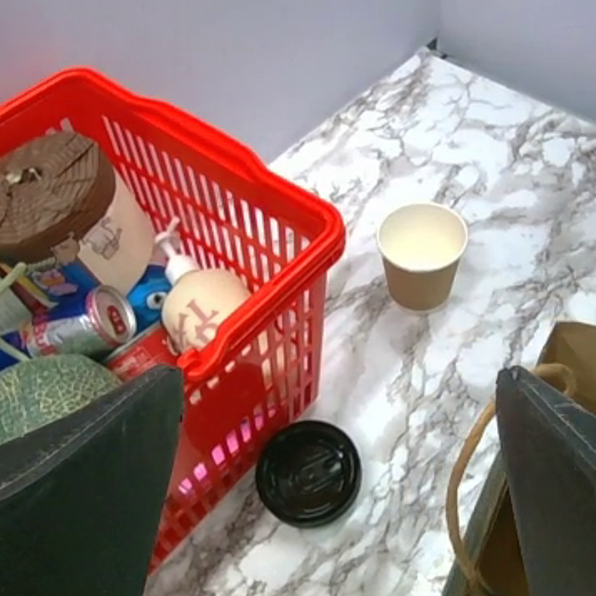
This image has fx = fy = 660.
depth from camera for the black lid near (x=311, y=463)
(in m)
0.573
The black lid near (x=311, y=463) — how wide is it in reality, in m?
0.088
